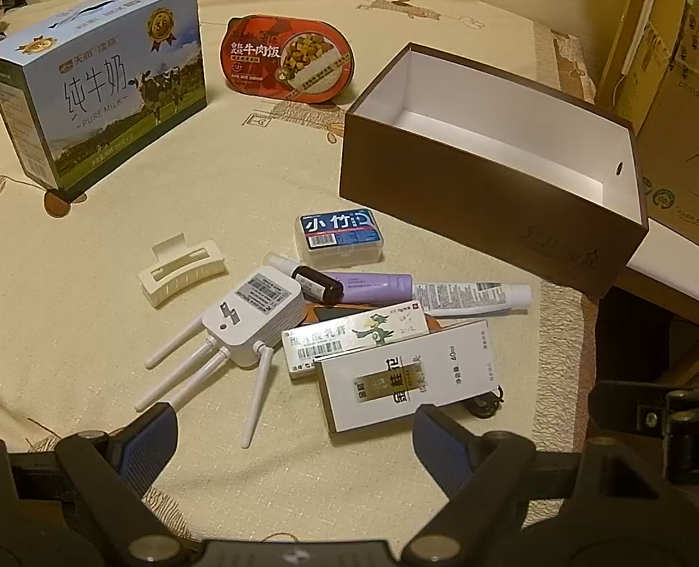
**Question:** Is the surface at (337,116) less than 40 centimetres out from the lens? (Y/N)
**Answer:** N

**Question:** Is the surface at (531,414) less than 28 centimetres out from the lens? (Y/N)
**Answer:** N

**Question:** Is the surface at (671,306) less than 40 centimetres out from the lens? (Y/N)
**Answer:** N

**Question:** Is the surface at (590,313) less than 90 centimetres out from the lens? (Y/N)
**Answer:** Y

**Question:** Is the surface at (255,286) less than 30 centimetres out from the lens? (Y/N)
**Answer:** N

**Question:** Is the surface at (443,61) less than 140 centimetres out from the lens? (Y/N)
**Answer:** Y

